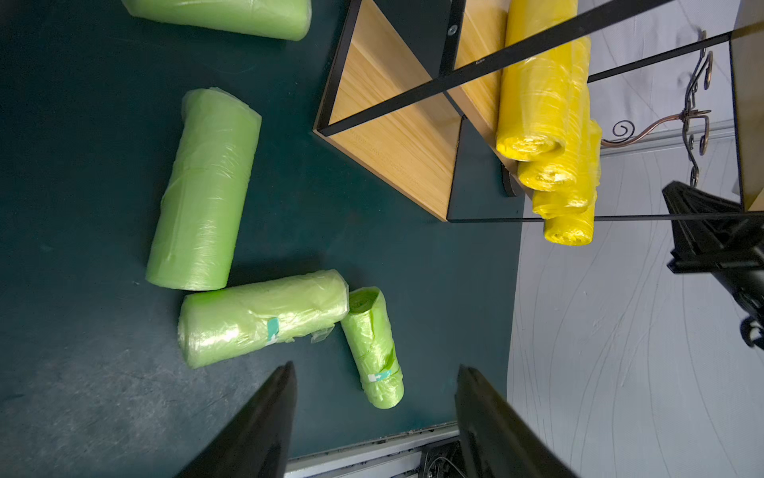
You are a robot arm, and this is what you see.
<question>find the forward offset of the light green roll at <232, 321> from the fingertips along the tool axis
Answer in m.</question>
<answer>0.090 metres</answer>
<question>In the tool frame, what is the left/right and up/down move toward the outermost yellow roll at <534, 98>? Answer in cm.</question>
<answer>11.7 centimetres to the right, 8.1 centimetres up</answer>
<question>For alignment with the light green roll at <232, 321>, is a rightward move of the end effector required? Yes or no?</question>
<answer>no</answer>
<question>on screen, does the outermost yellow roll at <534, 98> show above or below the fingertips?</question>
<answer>above</answer>
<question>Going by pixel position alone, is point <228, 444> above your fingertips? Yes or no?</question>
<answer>no</answer>
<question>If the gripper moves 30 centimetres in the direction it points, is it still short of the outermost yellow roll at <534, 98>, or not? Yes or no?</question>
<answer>no</answer>
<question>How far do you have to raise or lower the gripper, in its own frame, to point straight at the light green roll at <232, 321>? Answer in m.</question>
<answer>0.060 metres down</answer>
